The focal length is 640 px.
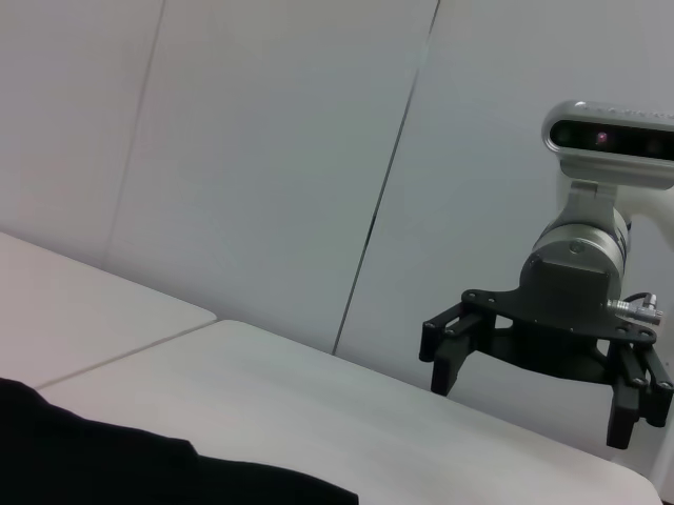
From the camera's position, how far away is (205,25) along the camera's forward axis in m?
0.898

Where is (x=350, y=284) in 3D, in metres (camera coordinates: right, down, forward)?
(0.028, 0.040, 0.882)

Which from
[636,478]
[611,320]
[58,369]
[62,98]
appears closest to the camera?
[611,320]

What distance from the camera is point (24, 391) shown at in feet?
1.652

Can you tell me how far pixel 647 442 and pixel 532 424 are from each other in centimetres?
15.4

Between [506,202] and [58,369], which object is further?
[506,202]

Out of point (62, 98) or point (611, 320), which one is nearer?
point (611, 320)

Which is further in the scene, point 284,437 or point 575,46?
point 575,46

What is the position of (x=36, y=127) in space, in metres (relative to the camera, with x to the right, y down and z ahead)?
(-0.441, -0.193, 0.973)

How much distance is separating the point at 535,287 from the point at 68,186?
2.567 feet

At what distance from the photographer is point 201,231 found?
931mm

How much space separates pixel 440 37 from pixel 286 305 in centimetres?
41.3

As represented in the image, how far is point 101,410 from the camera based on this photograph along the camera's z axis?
1.793 ft

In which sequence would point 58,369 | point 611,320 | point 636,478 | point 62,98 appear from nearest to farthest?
point 611,320 → point 58,369 → point 636,478 → point 62,98

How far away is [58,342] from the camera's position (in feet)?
2.152

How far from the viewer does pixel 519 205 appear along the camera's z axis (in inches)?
32.22

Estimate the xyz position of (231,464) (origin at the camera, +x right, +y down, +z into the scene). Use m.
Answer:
(-0.073, 0.154, 0.476)

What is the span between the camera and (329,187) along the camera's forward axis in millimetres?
878

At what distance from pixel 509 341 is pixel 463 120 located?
47.8 centimetres

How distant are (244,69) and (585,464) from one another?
66.4cm

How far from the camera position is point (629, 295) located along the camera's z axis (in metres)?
0.796

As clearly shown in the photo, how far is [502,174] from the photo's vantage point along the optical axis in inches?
32.30

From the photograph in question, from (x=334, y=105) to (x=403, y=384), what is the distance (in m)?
0.384
